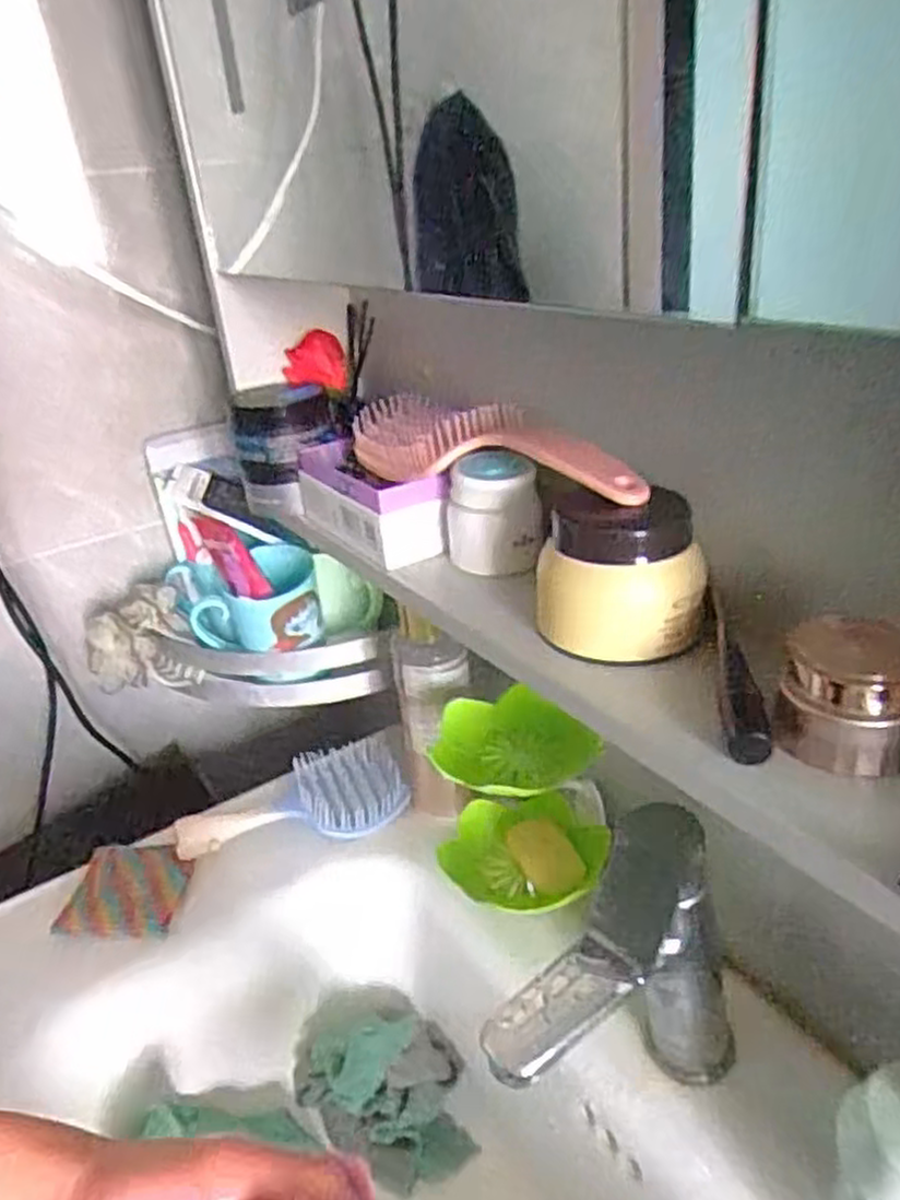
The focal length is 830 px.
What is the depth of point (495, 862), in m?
0.557
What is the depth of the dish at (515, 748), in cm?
54.9
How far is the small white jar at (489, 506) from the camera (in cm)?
49.2
